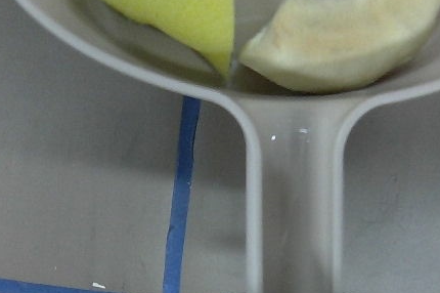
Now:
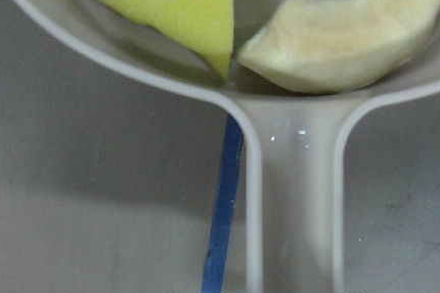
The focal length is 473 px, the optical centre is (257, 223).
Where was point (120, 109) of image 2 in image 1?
[95, 102]
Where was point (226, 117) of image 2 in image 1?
[184, 108]
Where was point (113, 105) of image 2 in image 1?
[89, 99]
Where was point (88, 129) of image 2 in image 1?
[69, 120]
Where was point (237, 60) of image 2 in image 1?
moved
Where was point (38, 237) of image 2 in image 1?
[29, 211]
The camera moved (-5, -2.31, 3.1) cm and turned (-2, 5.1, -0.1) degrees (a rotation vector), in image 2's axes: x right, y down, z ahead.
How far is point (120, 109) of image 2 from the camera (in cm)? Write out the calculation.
Match in image 1: (95, 102)
Lens distortion: small
Corrected for the turn = (95, 102) rotated by (2, -5.1, 0.1) degrees = (45, 79)
Shift in x = 45 - 120 = -75 px
Pixels from centre = 45 - 257 = -212 px
Depth = (focal length * move right - pixels from centre * move ahead) / shift = (473 * (-5) - (-212) * 3.1) / (-75) = (-2365 - (-657.2)) / (-75) = -1707.8 / (-75) = 22.8 cm
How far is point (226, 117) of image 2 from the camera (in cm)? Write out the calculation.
Match in image 1: (184, 108)
Lens distortion: small
Corrected for the turn = (184, 108) rotated by (2, -5.1, 0.1) degrees = (140, 88)
Shift in x = 140 - 226 = -86 px
Pixels from centre = 140 - 257 = -117 px
Depth = (focal length * move right - pixels from centre * move ahead) / shift = (473 * (-5) - (-117) * 3.1) / (-86) = (-2365 - (-362.7)) / (-86) = -2002.3 / (-86) = 23.3 cm
